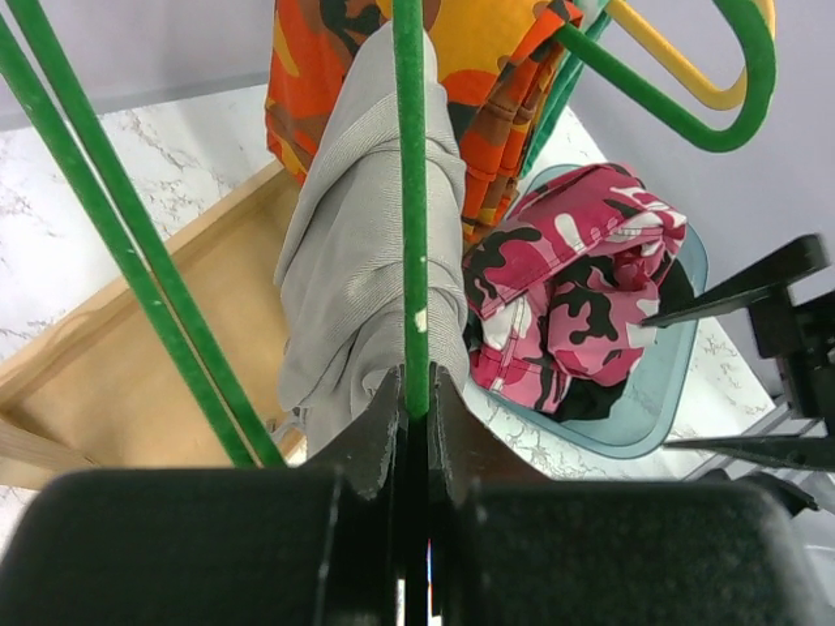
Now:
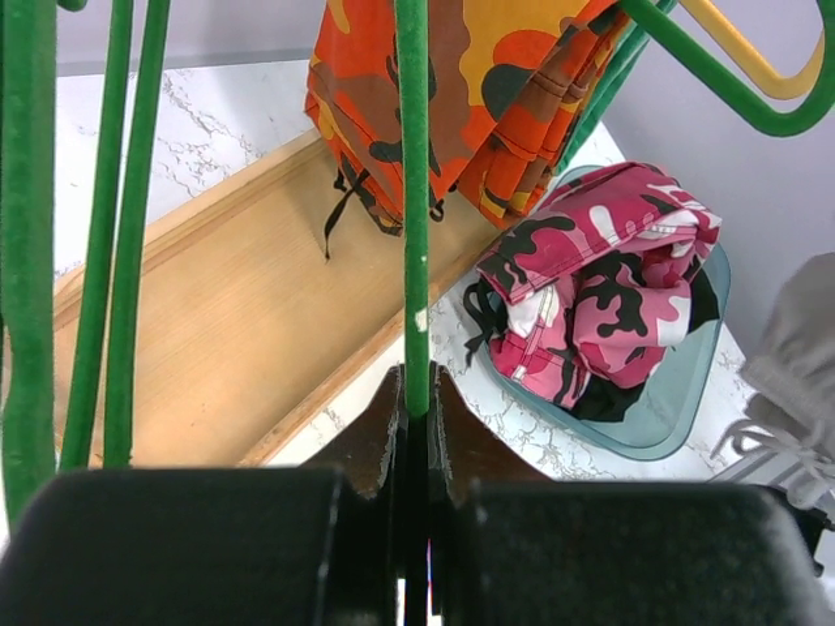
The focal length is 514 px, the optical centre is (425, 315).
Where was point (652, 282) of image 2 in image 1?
[623, 283]
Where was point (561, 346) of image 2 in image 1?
[537, 354]
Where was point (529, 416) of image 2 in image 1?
[516, 420]
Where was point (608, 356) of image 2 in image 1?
[585, 360]
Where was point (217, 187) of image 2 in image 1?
[193, 223]
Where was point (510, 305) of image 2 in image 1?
[483, 320]
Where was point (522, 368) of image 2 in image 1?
[500, 379]
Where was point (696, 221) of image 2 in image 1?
[660, 221]
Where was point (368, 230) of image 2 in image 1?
hidden
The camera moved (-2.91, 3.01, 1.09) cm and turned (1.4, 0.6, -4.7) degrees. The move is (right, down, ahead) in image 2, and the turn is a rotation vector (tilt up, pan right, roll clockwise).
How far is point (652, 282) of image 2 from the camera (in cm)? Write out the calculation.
In image 1: (623, 283)
Lens distortion: small
Corrected for the turn = (623, 283) rotated by (-1.4, -0.6, 4.7) degrees = (618, 312)
Disparity in x = 618 − 652 = -34 px
Pixels from centre = 618 − 425 = 193 px
Depth = (focal length × move right − pixels from centre × move ahead) ÷ disparity = (514 × (-2.91) − 193 × 1.09) ÷ (-34) = (-1495.74 − 210.37) ÷ (-34) = -1706.11 ÷ (-34) = 50.2 cm
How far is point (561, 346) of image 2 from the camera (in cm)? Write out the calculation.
In image 1: (537, 354)
Lens distortion: small
Corrected for the turn = (537, 354) rotated by (-1.4, -0.6, 4.7) degrees = (528, 375)
Disparity in x = 528 − 561 = -33 px
Pixels from centre = 528 − 425 = 103 px
Depth = (focal length × move right − pixels from centre × move ahead) ÷ disparity = (514 × (-2.91) − 103 × 1.09) ÷ (-33) = (-1495.74 − 112.27) ÷ (-33) = -1608.01 ÷ (-33) = 48.7 cm
